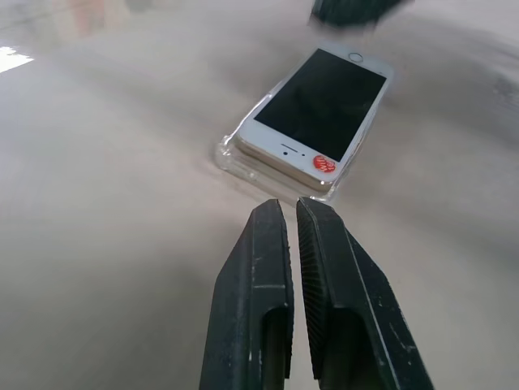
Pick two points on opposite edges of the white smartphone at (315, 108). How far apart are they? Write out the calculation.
Actual size ≈ 5.7 cm
Opposite edges: (275, 87), (364, 133)
Size in the image = √((364 − 275)² + (133 − 87)²) = 100 px
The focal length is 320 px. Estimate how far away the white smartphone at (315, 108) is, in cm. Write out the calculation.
Distance = focal length × actual size / size in the image = 320 × 5.7 / 100 = 18.2 cm
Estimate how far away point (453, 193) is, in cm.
16.0
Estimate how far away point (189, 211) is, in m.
0.12
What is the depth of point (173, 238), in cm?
11.5
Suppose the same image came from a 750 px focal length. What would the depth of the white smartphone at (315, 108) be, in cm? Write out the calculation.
Distance = focal length × actual size / size in the image = 750 × 5.7 / 100 = 42.8 cm
